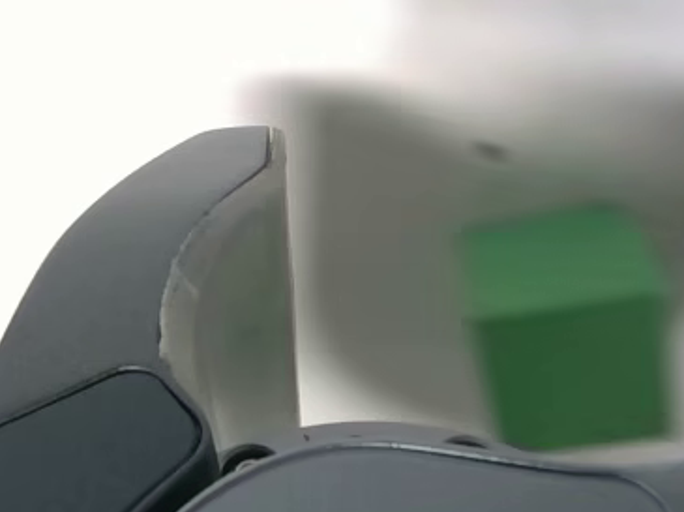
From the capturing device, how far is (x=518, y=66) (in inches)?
6.78

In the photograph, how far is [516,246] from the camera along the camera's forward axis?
18.6 cm

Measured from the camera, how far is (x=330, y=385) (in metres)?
0.224

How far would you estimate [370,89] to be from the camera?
0.581 feet

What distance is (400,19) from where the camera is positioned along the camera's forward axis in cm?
16.8

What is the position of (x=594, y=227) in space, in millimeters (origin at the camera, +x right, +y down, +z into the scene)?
(61, -7, 184)

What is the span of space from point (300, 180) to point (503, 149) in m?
0.051

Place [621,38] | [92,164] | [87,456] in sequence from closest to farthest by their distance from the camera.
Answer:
[87,456], [621,38], [92,164]

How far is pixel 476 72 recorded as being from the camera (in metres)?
0.173

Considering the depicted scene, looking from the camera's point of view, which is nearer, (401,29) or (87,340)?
(87,340)

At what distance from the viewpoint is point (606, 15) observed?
0.165 meters

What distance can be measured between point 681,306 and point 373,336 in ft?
0.268

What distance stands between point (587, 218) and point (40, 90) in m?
0.143

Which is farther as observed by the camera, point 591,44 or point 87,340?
point 591,44

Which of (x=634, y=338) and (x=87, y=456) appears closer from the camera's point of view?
(x=87, y=456)

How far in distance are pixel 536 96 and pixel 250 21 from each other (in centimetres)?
7.0

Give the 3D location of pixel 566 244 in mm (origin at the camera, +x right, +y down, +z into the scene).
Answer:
(54, -3, 182)

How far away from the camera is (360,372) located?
8.70 inches

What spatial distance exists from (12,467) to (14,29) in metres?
0.142

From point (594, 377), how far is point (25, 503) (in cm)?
13.9

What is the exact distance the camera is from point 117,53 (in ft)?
0.577

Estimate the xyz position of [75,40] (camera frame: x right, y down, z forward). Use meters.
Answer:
(-0.067, -0.054, 0.175)

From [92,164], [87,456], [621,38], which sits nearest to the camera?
[87,456]
